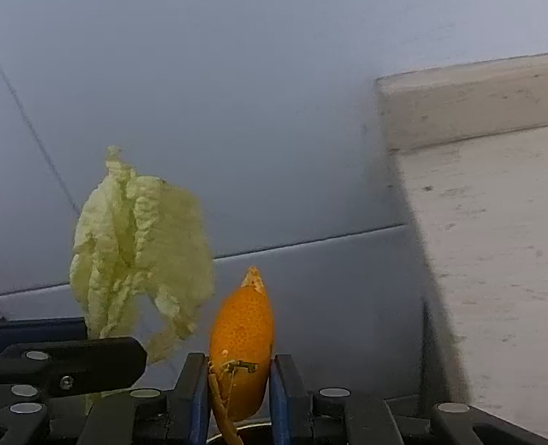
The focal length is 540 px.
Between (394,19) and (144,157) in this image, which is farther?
(144,157)

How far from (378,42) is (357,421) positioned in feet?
0.78

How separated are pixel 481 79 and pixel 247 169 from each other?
0.15 m

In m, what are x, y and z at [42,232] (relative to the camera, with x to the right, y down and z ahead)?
(-0.164, 0.006, 0.364)

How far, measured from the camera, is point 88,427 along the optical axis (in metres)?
0.08

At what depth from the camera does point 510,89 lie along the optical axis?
0.930 feet

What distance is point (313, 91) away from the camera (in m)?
0.30

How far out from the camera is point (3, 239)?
367mm

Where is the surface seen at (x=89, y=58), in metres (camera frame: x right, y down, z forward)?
(-0.100, -0.091, 0.278)

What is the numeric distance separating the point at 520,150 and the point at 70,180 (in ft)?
0.91

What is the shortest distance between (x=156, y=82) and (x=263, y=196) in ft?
0.34

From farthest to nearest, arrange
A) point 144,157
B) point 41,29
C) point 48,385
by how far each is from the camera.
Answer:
1. point 144,157
2. point 41,29
3. point 48,385

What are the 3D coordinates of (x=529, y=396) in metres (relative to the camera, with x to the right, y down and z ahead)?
(0.100, 0.067, 0.189)

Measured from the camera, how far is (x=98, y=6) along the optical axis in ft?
0.85

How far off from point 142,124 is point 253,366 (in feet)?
0.68

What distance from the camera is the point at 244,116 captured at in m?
0.31

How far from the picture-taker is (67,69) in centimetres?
28.1

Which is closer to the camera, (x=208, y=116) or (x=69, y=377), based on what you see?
(x=69, y=377)

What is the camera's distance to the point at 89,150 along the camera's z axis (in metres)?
0.32

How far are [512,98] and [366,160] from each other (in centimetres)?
9.8

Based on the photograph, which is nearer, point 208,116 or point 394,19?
point 394,19

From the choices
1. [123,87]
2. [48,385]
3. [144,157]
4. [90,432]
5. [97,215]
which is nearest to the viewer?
[90,432]

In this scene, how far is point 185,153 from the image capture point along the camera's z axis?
32.6 cm
